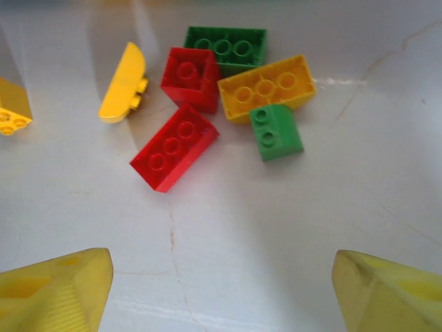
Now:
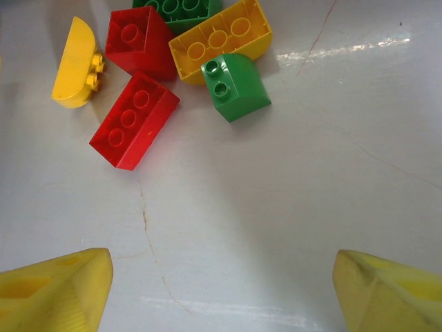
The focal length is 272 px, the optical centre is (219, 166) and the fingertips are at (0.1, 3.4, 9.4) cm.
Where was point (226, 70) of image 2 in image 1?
[272, 120]
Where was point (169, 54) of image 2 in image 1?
[216, 92]
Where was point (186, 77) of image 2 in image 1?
[232, 117]
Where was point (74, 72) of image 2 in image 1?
[122, 94]
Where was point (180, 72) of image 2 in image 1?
[227, 112]
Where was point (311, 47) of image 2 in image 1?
[344, 106]
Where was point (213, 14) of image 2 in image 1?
[262, 64]
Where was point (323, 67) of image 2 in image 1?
[353, 125]
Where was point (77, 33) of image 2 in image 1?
[130, 58]
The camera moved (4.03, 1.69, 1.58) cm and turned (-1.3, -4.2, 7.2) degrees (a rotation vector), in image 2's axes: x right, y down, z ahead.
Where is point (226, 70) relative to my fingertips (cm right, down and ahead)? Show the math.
Match in image 1: (272, 120)
Lens distortion: small
Corrected for the turn = (272, 120) rotated by (1.3, 4.2, -7.2) degrees = (287, 105)
Shift in x = 287 - 226 = 61 px
Pixels from centre = 287 - 219 = 68 px
Depth = (focal length · move right - pixels from centre · move ahead) / shift = (272 · 4.03 - 68 · 1.58) / 61 = (1096.16 - 107.44) / 61 = 988.72 / 61 = 16.2 cm
Right of the camera = (x - centre x) · depth / focal length = (226 - 219) · 16.2 / 272 = 0.4 cm
Down from the camera = (y - centre y) · depth / focal length = (70 - 166) · 16.2 / 272 = -5.7 cm
Offset = (right, down, depth) - fingertips = (0.4, -5.7, 16.2) - (0.1, 3.4, 9.4) = (0.3, -9.1, 6.8) cm
Between the fingers? no
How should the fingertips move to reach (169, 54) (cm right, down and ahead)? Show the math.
Match in image 1: (216, 92)
Lens distortion: small
Corrected for the turn = (216, 92) rotated by (1.3, 4.2, -7.2) degrees = (226, 85)
Shift in x = 226 - 169 = 57 px
Pixels from centre = 226 - 219 = 7 px
Depth = (focal length · move right - pixels from centre · move ahead) / shift = (272 · 4.03 - 7 · 1.58) / 57 = (1096.16 - 11.06) / 57 = 1085.1 / 57 = 19.0 cm
Right of the camera = (x - centre x) · depth / focal length = (169 - 219) · 19.0 / 272 = -3.5 cm
Down from the camera = (y - centre y) · depth / focal length = (54 - 166) · 19.0 / 272 = -7.8 cm
Offset = (right, down, depth) - fingertips = (-3.5, -7.8, 19.0) - (0.1, 3.4, 9.4) = (-3.6, -11.2, 9.6) cm
Between the fingers? no
